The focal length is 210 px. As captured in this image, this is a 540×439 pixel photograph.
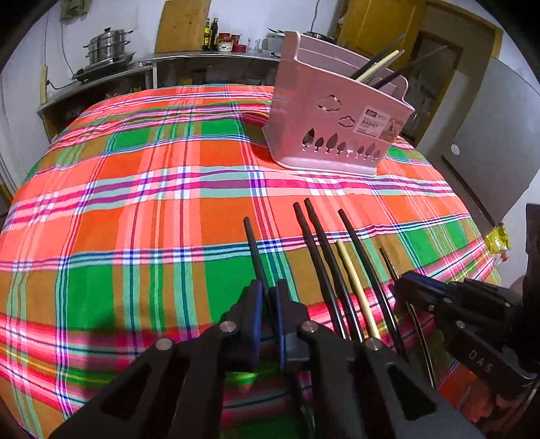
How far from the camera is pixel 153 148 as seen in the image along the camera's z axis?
0.184 meters

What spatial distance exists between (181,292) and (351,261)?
0.395 ft

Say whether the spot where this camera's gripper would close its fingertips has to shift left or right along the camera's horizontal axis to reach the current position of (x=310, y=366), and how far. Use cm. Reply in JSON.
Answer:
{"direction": "right", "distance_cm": 1.7}

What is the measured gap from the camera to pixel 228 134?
0.709 ft

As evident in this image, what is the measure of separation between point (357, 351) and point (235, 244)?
0.339 feet

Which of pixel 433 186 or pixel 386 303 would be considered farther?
pixel 433 186

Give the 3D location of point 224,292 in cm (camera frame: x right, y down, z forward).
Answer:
(-2.6, 3.7, 12.1)

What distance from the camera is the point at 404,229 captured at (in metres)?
0.189

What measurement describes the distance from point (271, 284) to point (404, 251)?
0.454ft

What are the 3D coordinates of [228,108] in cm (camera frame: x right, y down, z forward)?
(-5.7, -18.2, 26.5)

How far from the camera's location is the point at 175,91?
33.7 cm

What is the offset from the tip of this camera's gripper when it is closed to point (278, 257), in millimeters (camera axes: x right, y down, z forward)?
(9, -17, 13)

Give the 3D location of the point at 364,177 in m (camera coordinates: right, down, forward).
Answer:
(0.119, -0.066, 0.228)

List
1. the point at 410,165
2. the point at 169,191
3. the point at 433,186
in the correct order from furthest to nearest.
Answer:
the point at 410,165
the point at 433,186
the point at 169,191

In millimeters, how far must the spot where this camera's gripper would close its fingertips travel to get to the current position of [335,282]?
49

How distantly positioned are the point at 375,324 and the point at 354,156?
180 millimetres

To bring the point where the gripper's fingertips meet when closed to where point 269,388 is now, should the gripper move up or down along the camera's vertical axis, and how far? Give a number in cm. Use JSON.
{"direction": "down", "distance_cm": 5.2}

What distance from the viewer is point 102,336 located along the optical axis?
84 millimetres

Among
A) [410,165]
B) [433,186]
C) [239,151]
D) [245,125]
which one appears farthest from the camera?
[410,165]

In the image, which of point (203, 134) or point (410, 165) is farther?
point (410, 165)

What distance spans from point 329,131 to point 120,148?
0.228 meters

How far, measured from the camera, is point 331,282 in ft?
0.455

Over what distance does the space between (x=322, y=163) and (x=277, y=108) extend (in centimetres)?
7.8

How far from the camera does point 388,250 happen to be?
16.6 cm

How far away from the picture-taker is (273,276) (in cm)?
13.4

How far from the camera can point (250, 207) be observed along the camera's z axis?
163 millimetres

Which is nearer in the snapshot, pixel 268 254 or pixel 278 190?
pixel 268 254
